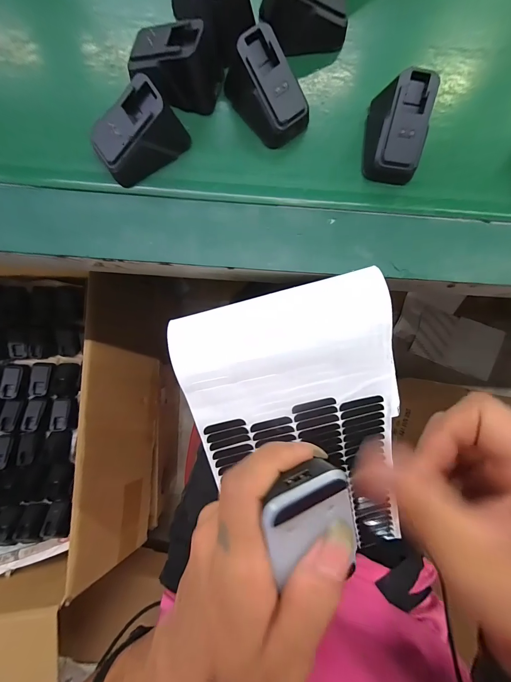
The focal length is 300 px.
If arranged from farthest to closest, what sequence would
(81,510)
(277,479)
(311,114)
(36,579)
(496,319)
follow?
(496,319), (36,579), (81,510), (311,114), (277,479)

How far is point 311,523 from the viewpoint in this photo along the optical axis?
135 mm

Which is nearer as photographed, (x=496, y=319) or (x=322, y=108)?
(x=322, y=108)

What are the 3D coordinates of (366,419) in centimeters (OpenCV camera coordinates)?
(9.8, 7.0, 26.7)

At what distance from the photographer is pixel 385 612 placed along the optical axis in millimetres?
296

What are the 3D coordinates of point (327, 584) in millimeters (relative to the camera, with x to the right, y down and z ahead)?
(31, 104, 130)

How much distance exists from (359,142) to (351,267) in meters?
0.107

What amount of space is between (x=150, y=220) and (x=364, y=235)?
0.568 feet

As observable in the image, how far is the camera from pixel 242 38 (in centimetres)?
21.2

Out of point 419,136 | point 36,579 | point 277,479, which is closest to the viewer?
point 277,479

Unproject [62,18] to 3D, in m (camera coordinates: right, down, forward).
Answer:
(-1.008, -1.680, 1.583)

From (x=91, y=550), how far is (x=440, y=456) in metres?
0.611

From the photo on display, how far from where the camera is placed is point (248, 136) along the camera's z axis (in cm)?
25.2

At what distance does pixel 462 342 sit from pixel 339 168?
0.937m

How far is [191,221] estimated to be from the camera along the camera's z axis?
9.50 inches

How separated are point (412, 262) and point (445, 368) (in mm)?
886

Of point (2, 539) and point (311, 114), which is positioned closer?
point (311, 114)

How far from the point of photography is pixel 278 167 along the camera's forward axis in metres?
0.255

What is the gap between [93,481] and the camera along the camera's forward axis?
0.535 m

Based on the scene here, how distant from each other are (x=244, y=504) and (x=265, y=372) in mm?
119

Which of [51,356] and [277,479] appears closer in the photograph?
[277,479]

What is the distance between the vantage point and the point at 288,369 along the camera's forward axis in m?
0.238

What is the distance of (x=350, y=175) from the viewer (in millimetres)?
256
